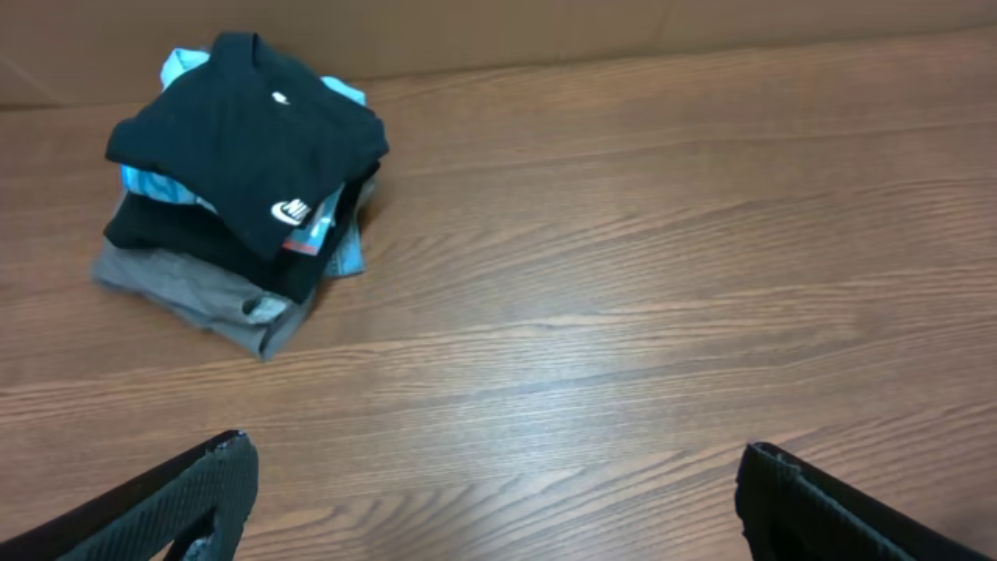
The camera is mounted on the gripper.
how far is the T-shirt located at (x=246, y=131) off the gripper centerline, left or right? Answer in a sentence.
The left/right displacement of the T-shirt located at (x=246, y=131) relative to the tool tip is 8.5 inches left.

After going 30 inches forward, am I still short of the small white logo located at (x=288, y=211)? Write 1 for yes and 0 for no.
0

Sideways distance, fingertips to the small white logo located at (x=288, y=211)? Answer in a sentence.
The lateral move that lines the hand up with the small white logo located at (x=288, y=211) is 7.1 inches left.

gripper pushed 23 inches where it points... still short of the T-shirt located at (x=246, y=131)? Write 1 for yes and 0 for no.
0

